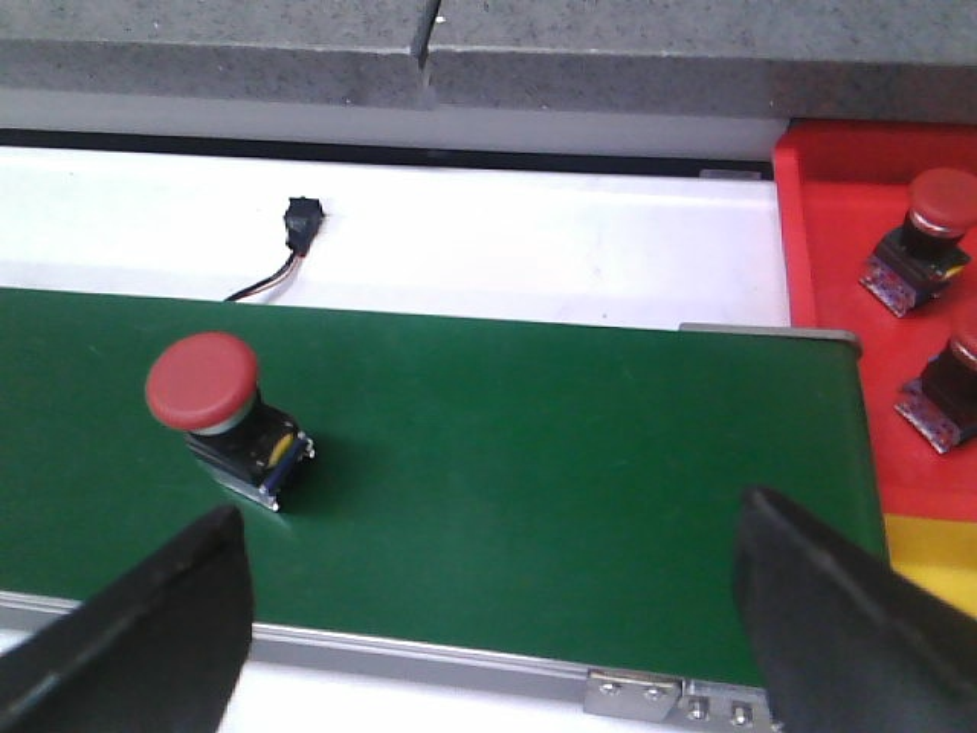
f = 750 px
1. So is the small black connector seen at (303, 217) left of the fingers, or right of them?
Left
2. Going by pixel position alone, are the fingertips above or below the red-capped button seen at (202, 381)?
Below
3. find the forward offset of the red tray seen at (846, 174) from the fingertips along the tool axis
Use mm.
~377 mm
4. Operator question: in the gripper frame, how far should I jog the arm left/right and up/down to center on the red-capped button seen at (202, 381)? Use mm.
97 mm left, 27 mm down
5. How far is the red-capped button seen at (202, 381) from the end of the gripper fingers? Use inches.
~6.5 in
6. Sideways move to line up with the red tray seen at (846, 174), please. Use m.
0.217 m right
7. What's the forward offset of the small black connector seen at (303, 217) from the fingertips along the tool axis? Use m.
~0.382 m
